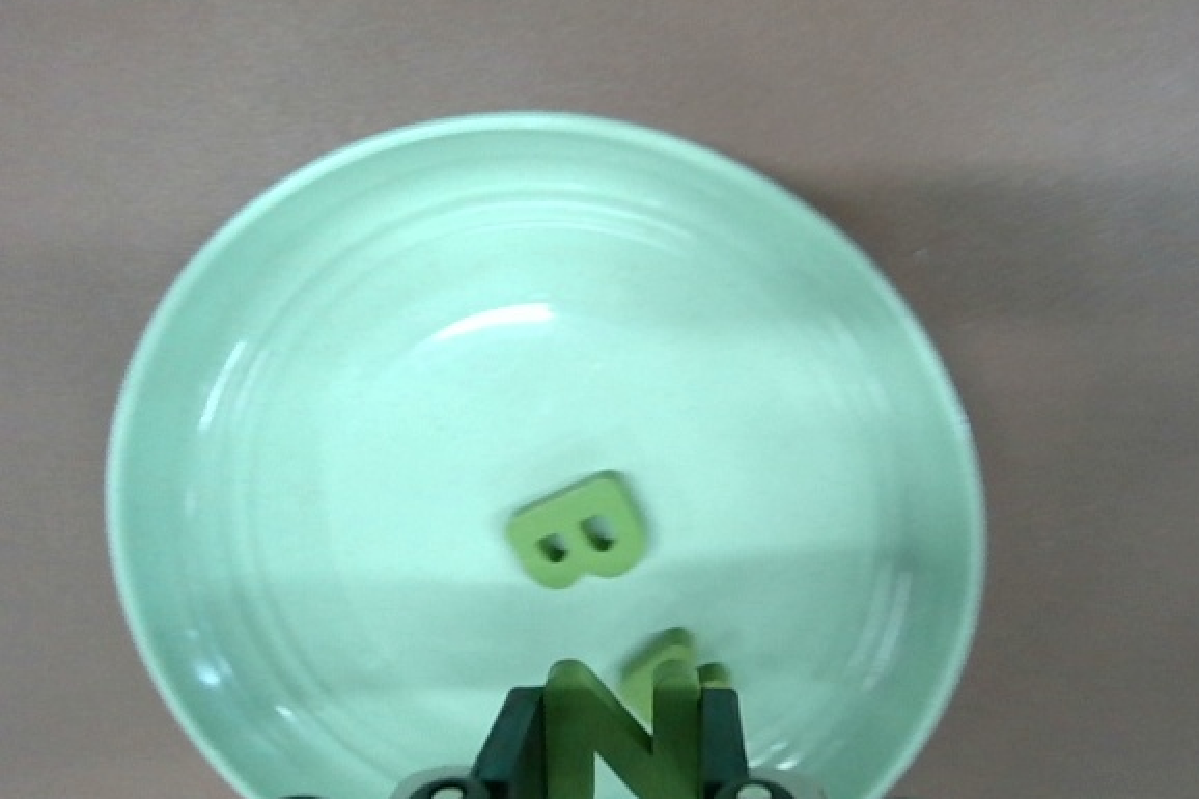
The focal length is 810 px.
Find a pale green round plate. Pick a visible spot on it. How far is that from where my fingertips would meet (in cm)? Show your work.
Where the fingertips would meet: pixel (620, 763), depth ~ 16.4 cm
Pale green round plate: pixel (482, 314), depth ~ 19.0 cm
Ahead = object depth - fingertip depth = 19.0 - 16.4 = 2.6 cm
Right of the fingertips ~ -3.4 cm
Down from the fingertips ~ -9.7 cm
Distance = sqrt(ahead**2 + right**2 + down**2) = sqrt(2.6**2 + (-3.4)**2 + (-9.7)**2) = 10.6 cm
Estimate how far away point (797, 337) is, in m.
0.188
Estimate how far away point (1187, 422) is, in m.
0.198
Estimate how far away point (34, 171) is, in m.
0.187
